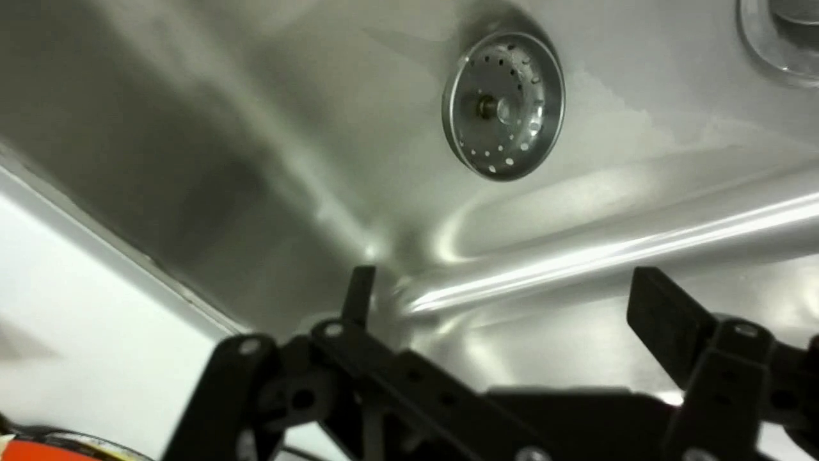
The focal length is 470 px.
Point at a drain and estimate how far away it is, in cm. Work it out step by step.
Position in the image: (504, 98)
Opposite edges: (503, 32), (503, 180)
Span in the image = 180 − 32 = 148 px
Physical span ≈ 9.1 cm
Depth = focal length × physical span ÷ span in the image = 470 × 9.1 ÷ 148 = 28.9 cm
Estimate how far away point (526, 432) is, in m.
0.074
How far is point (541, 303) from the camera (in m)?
0.363
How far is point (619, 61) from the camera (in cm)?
26.2
